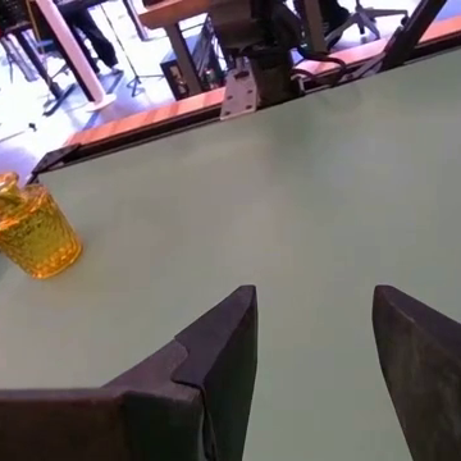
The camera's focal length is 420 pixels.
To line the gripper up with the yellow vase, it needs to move two hundred forty-eight millimetres left.
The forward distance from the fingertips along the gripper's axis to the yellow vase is two hundred sixty-six millimetres.
